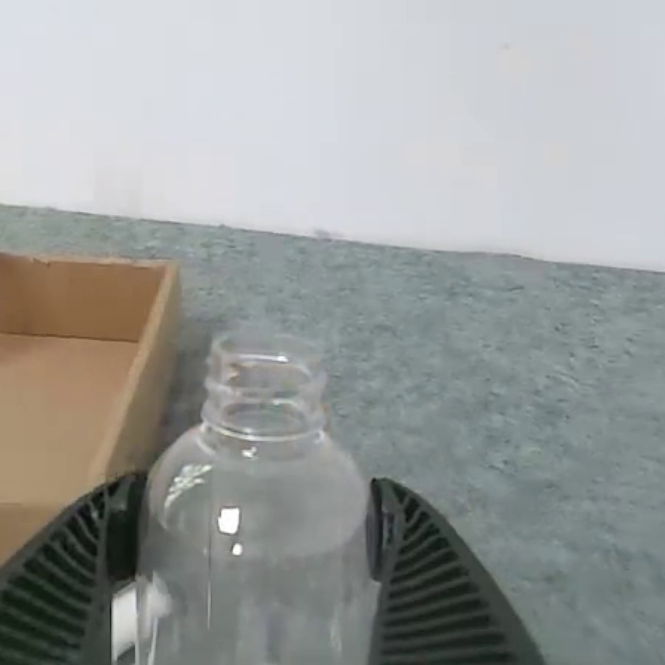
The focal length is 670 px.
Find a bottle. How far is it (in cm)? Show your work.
Location: (254, 572)
Endpoints: (141, 522), (365, 522)
Size in the image = 365 - 141 = 224 px
Physical size ≈ 4.0 cm
Depth = focal length * physical size / size in the image = 670 * 4.0 / 224 = 12.0 cm
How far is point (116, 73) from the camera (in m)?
0.42
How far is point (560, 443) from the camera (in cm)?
31.6
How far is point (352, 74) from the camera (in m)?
0.40
